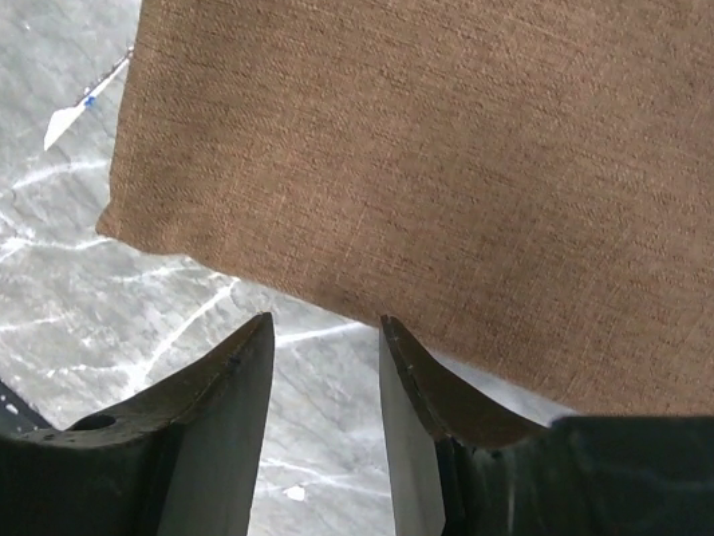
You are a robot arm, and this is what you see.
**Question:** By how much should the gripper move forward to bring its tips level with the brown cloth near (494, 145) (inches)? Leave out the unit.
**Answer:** 1.8

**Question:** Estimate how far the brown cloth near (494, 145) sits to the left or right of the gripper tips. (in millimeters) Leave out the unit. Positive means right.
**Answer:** 50

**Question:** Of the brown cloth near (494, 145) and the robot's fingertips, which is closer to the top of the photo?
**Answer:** the brown cloth near (494, 145)

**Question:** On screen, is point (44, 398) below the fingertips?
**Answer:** yes

